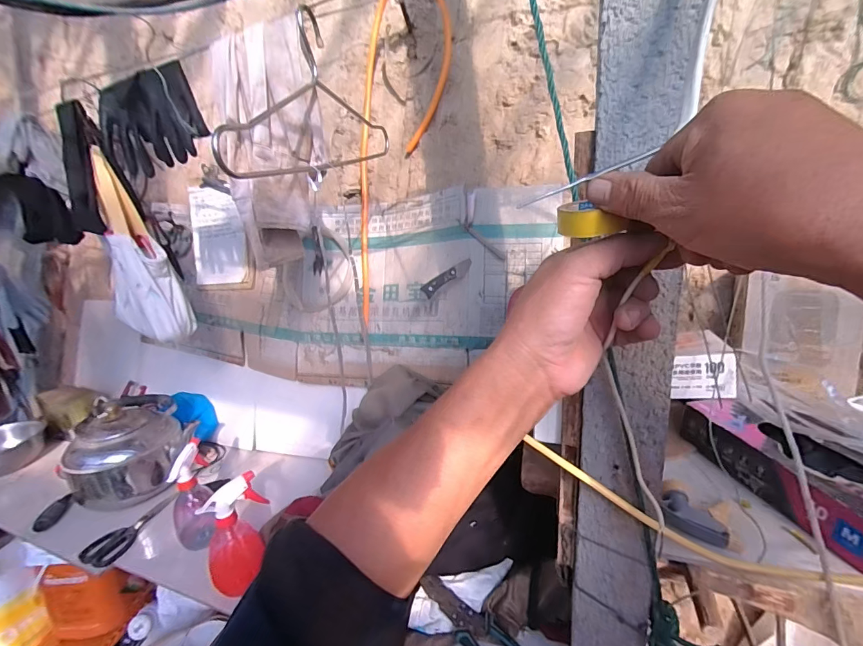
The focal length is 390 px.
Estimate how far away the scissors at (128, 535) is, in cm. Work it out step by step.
Edges: (77, 556), (176, 496)
True size parallel to the image plane ≈ 24.0 cm
Size in pixels = √((176 − 77)² + (556 − 496)²) = 116 px
Depth = focal length × true size ÷ size in pixels = 390 × 24.0 ÷ 116 = 80.7 cm
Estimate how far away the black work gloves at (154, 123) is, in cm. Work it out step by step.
Edges: (103, 141), (196, 102)
True size parallel to the image plane ≈ 16.5 cm
Size in pixels = √((196 − 103)² + (141 − 102)²) = 101 px
Depth = focal length × true size ÷ size in pixels = 390 × 16.5 ÷ 101 = 63.7 cm
